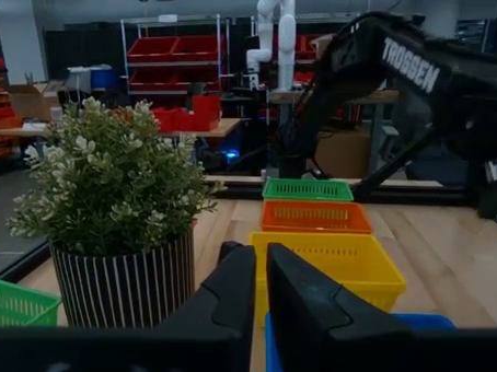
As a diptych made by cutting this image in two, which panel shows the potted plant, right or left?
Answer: left
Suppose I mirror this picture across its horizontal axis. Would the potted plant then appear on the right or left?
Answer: left
